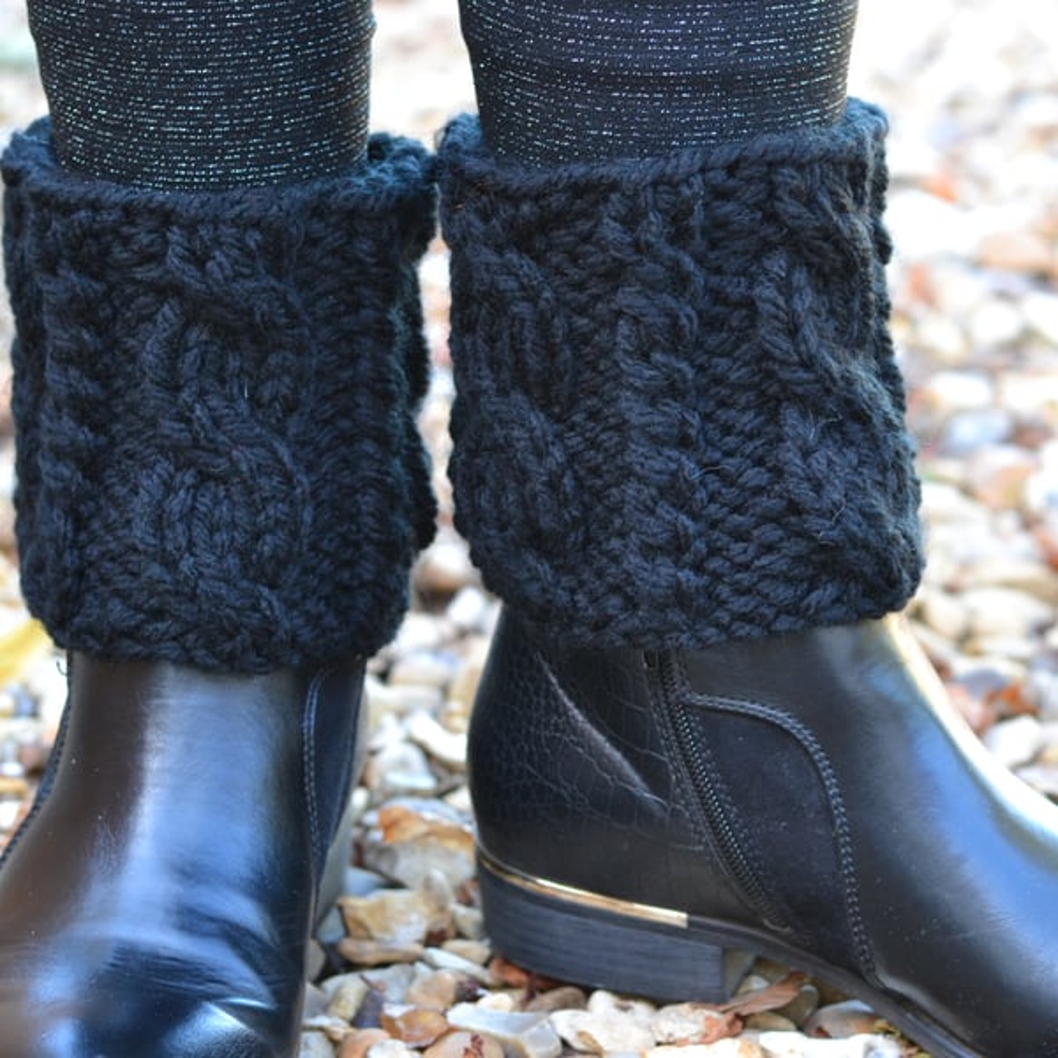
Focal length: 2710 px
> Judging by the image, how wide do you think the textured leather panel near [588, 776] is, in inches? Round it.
About 2in
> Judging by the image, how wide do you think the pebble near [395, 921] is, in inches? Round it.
About 1in
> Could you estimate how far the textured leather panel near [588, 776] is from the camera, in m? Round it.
About 0.74m
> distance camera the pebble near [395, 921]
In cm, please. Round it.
About 79cm
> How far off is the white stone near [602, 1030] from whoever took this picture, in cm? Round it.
About 73cm
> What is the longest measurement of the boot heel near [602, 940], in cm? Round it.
About 7cm
